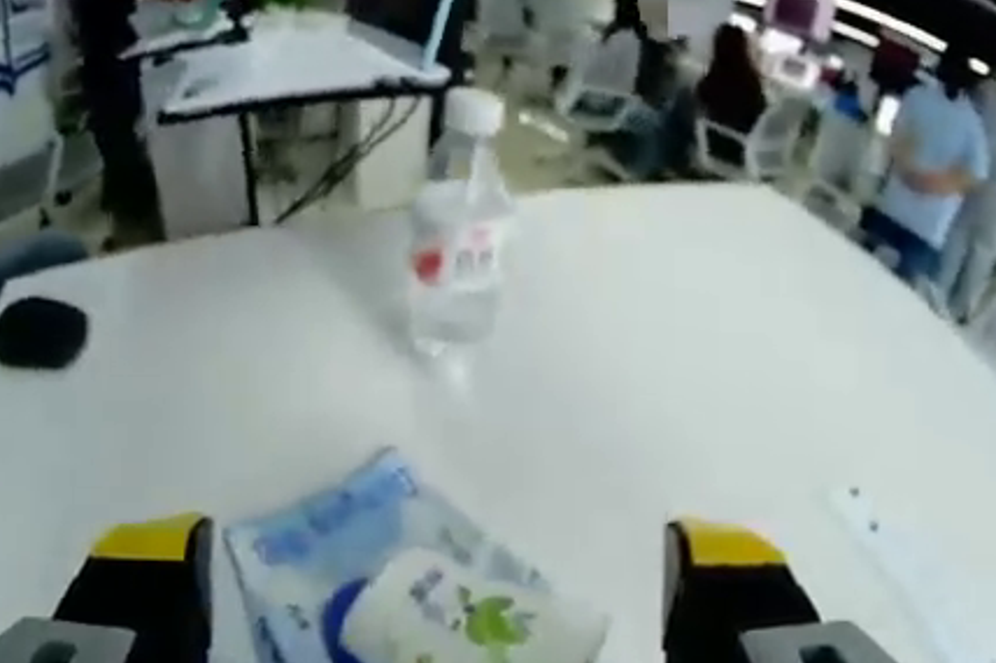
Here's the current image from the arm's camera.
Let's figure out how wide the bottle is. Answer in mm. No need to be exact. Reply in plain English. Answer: Looks like 57 mm.
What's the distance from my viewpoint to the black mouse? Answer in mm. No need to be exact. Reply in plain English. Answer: The black mouse sits about 286 mm away.
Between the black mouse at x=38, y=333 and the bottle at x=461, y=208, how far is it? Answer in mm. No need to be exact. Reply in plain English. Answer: Estimated: 324 mm.
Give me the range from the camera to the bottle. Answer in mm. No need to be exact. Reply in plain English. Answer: I'd say 271 mm.
